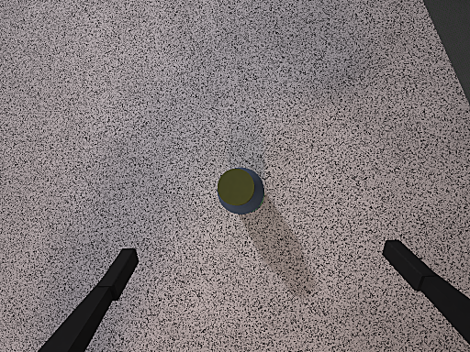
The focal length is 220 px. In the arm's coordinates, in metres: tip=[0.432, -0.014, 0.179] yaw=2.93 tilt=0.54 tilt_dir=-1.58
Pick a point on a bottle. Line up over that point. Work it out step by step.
Bottle: at (240, 191)
Going straight down, the gripper lands at: (262, 223)
Gap right in the image ≈ -0.014 m
Gap up in the image ≈ 0.033 m
Image right, in the arm's axes = (cos(yaw), sin(yaw)) = (cos(2.93), sin(2.93)) = (-0.978, 0.210)
Image up, in the arm's axes = (-sin(yaw), cos(yaw)) = (-0.210, -0.978)
Move = gap right · image right + gap up · image up = -0.014 · (-0.978, 0.210) + 0.033 · (-0.210, -0.978) = (0.007, -0.035) m
Target = tip + move = (0.432, -0.014) + (0.007, -0.035) = (0.439, -0.049) m
Distance to move = √(0.007² + (-0.035)²) = 0.036 m
Lined up to begin with (within 0.02 m)? 0.036 ≥ 0.02, so no
